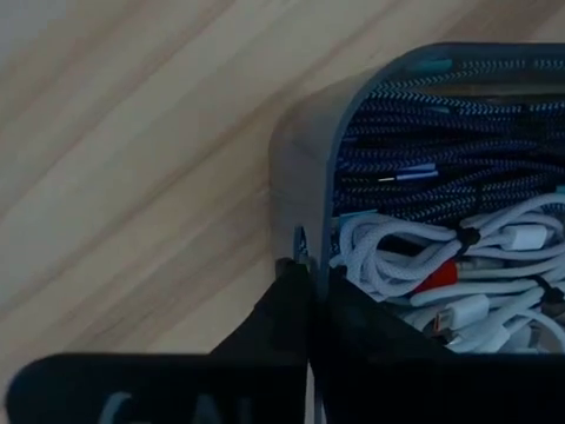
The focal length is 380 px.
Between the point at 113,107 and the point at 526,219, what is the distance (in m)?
0.17

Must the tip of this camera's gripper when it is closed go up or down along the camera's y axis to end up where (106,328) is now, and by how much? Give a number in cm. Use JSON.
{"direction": "down", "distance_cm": 3.1}

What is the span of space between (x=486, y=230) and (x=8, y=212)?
0.18 m

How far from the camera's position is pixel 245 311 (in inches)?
6.98

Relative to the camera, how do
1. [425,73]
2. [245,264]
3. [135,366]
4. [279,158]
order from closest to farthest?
[135,366] < [425,73] < [279,158] < [245,264]

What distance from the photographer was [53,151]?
142 millimetres

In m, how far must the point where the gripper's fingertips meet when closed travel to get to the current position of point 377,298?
0.04

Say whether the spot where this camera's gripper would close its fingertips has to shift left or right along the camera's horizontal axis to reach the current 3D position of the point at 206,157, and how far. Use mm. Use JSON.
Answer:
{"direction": "left", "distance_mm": 39}

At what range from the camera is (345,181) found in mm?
138

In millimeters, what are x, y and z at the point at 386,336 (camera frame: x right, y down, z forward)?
(18, 21, 65)

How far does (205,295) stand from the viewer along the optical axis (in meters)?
0.17

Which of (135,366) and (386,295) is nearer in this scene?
(135,366)

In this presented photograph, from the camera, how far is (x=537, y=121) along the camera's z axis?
144mm

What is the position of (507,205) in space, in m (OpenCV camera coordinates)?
(0.089, -0.003, 0.151)

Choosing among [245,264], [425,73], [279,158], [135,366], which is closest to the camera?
[135,366]

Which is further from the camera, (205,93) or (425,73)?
(205,93)

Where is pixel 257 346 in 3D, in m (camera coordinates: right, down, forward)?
(-0.004, 0.021, 0.060)

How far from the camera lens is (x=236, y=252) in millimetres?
169

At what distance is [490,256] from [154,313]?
5.62 inches

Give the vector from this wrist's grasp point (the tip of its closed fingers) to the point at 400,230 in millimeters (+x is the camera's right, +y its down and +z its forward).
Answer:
(34, -14, 28)

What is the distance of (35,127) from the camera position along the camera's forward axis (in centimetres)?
13.9

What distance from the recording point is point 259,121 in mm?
157

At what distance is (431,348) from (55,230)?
14.5 centimetres

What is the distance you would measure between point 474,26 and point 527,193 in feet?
0.25

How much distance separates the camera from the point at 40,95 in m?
0.14

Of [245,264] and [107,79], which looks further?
[245,264]
